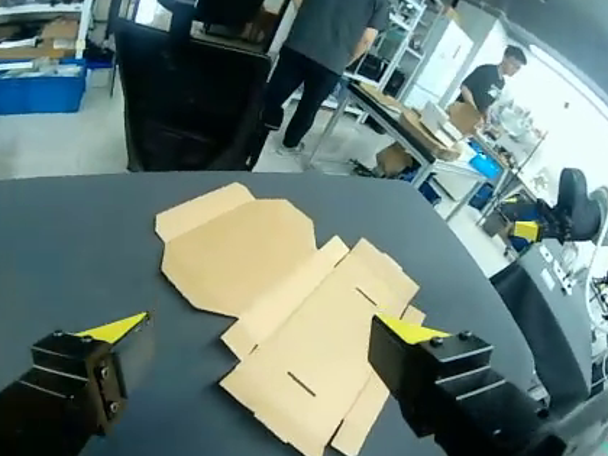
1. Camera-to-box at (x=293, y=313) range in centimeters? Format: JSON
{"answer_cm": 39.0}
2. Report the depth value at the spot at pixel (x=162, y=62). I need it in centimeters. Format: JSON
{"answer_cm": 62.1}
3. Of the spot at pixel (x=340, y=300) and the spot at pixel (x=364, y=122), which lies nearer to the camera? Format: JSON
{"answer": "spot at pixel (x=340, y=300)"}
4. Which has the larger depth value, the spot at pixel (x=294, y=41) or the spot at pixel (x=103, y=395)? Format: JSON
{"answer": "spot at pixel (x=294, y=41)"}
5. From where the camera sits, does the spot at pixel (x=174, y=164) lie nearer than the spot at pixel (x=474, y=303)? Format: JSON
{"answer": false}
